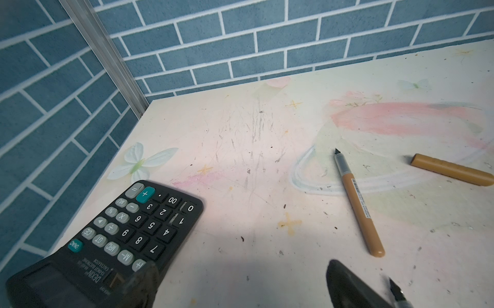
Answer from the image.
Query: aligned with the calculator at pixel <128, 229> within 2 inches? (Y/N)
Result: N
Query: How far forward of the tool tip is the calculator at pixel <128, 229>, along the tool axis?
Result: 8.5 centimeters
